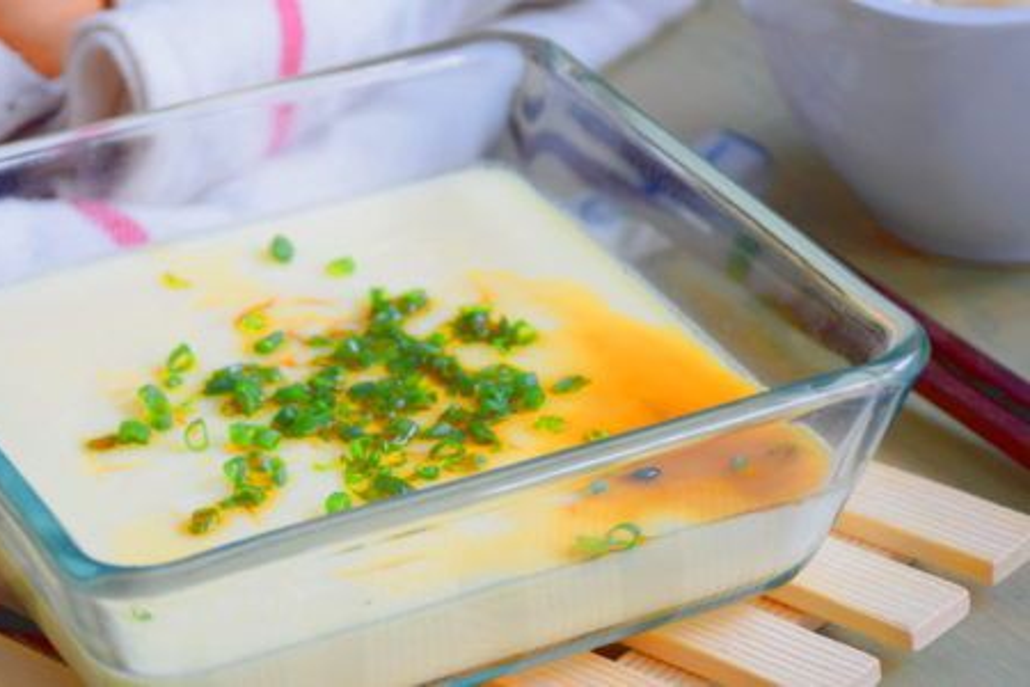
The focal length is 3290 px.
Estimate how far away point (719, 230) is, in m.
0.574
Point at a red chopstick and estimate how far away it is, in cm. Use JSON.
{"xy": [971, 385], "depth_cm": 58.2}
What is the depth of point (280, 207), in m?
0.611
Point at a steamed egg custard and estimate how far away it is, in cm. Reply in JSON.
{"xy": [355, 381], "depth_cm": 54.6}
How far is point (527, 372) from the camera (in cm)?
54.7
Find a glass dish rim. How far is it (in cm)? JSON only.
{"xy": [390, 509], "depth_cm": 47.0}
